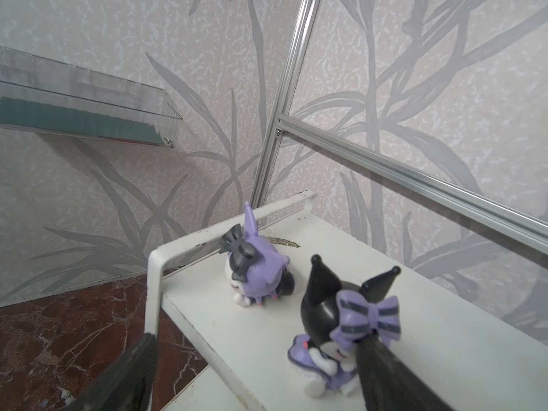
**On a round trip from its current spot to the purple bow and back, does the gripper's outbound leg head left in the camera view?**
no

**If someone pokes the right side of the purple bow from the camera's perspective, does it slide closer or farther with respect to the purple figurine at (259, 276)?**
closer

